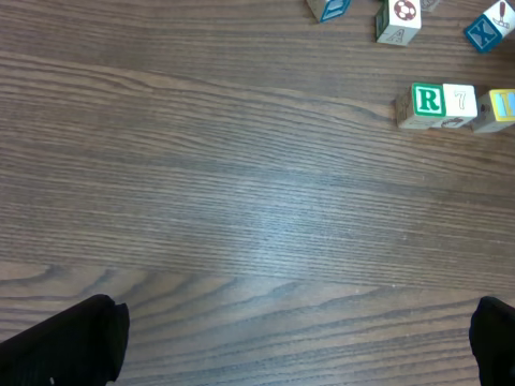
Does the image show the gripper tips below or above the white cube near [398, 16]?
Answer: below
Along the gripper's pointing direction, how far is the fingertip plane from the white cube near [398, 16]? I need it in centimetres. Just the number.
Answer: 27
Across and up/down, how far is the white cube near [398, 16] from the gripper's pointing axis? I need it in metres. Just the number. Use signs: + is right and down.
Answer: (+0.10, -0.08)
